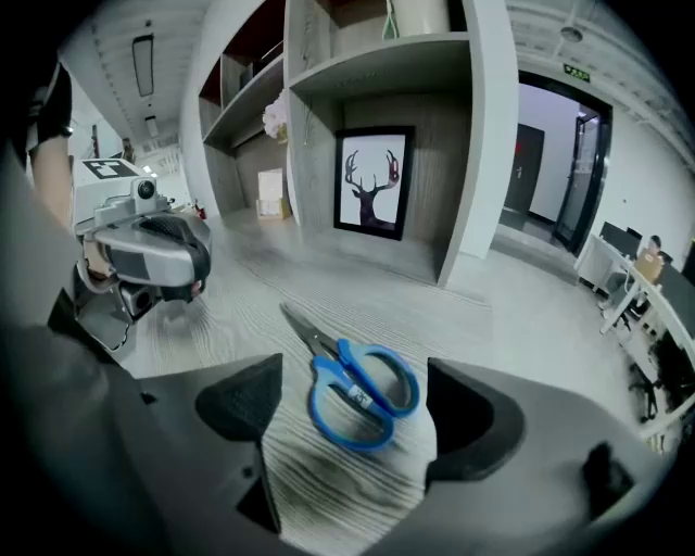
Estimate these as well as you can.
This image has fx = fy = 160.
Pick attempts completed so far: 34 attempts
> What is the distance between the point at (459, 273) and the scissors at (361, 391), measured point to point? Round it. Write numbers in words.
Twenty-one centimetres
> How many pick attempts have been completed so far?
34 attempts
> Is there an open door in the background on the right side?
Yes, a door stands open in the background on the right.
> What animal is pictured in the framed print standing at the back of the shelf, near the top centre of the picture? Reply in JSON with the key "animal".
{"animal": "deer"}
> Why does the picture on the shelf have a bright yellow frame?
It doesn't; its frame is black.
